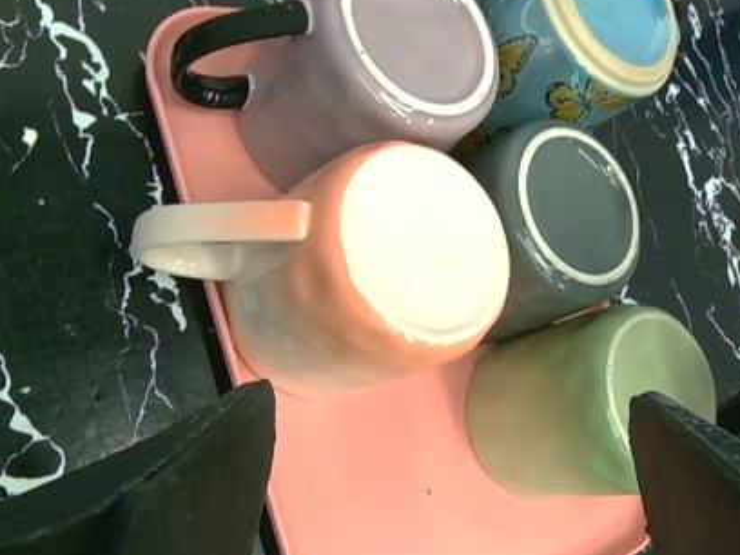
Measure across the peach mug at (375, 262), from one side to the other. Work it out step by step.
Real size: about 11.2 cm
Opposite edges: (225, 308), (501, 225)
Size in pixels = sqrt((501 - 225)^2 + (308 - 225)^2) = 288 px
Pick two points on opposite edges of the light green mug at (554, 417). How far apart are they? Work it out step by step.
Real size: about 11.6 cm
Opposite edges: (470, 440), (711, 377)
Size in pixels = sqrt((711 - 470)^2 + (440 - 377)^2) = 249 px
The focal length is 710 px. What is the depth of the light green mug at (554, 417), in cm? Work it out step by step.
Distance = focal length * real size / size in pixels = 710 * 11.6 / 249 = 33.1 cm
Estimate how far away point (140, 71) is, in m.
0.295
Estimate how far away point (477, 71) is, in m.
0.285
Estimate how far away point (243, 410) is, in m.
0.125
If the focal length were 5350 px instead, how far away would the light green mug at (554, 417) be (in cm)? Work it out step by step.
Distance = focal length * real size / size in pixels = 5350 * 11.6 / 249 = 249.2 cm
